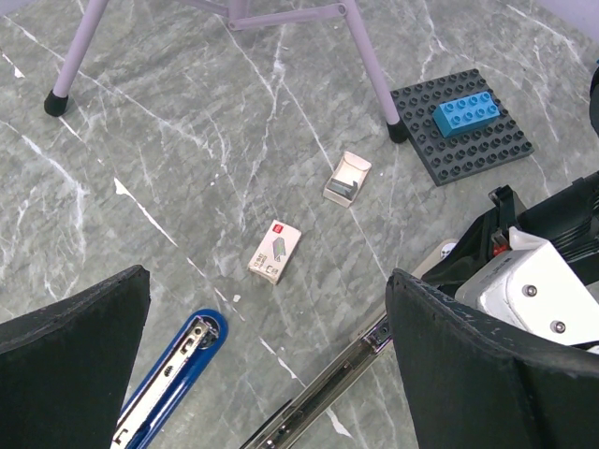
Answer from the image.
If I'm looking through this camera, how far away is the point at (345,97)?
[1] 68.2cm [2] 97.6cm [3] 47.7cm
Answer: 3
If I'm looking through this camera, how far away is the point at (372,204)?
[1] 140.6cm [2] 77.2cm [3] 42.4cm
Answer: 3
If I'm looking through this camera, how far away is the point at (441,168)?
[1] 23.9cm [2] 81.5cm [3] 13.0cm [4] 44.2cm
Answer: 4
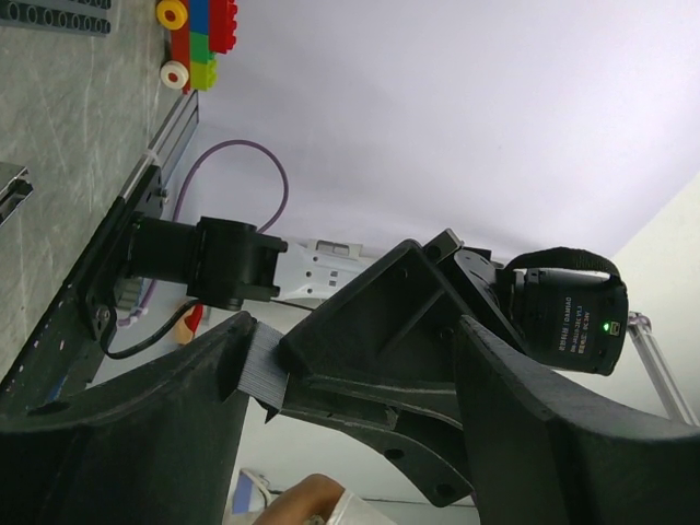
If I'm looking through this camera, how far away is the point at (628,218)?
[1] 88.3cm [2] 149.8cm
Answer: 1
If I'm looking through this camera, how far away is the point at (360,221)?
[1] 119.4cm [2] 85.1cm
Answer: 2
If I'm looking through this camera, how far away is the point at (191,458)?
[1] 22.5cm [2] 14.8cm [3] 9.7cm [4] 34.3cm
Answer: 3
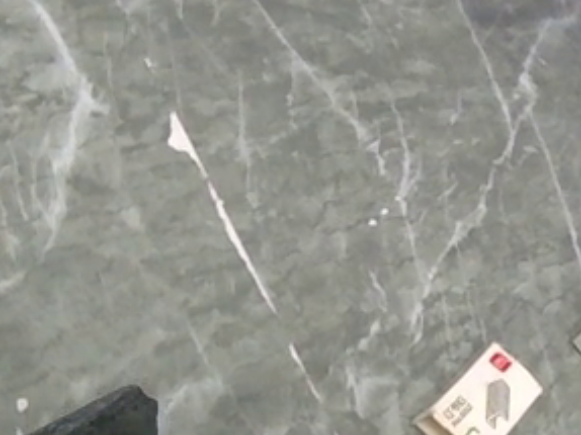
If I'm looking through this camera, how far away is the point at (98,346)?
[1] 62.0cm [2] 31.7cm [3] 121.0cm
Answer: 2
If I'm looking through this camera, how far away is the point at (375,433)?
[1] 33.8cm [2] 16.1cm
Answer: 1
If I'm looking through this camera, how far away is the point at (173,29)?
[1] 42.4cm [2] 71.4cm [3] 25.2cm
Answer: 1
